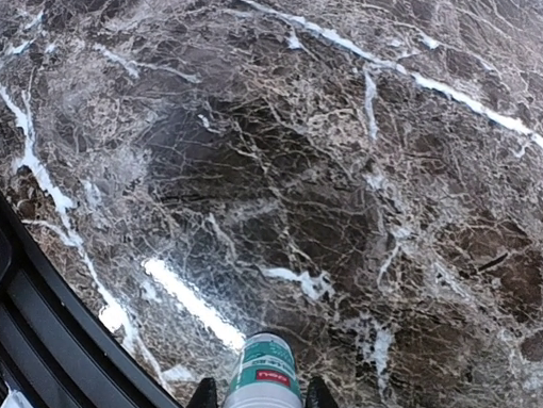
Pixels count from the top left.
<question>The glue stick near (261, 405) is how far from the camera? I need it in centimeters.</question>
<answer>7.6 centimeters</answer>
<question>The surface at (315, 283) is how far from the camera? I need it in centimeters.</question>
<answer>15.3 centimeters</answer>
<question>The surface at (228, 287) is how far from the camera? I need it in centimeters.</question>
<answer>15.8 centimeters</answer>
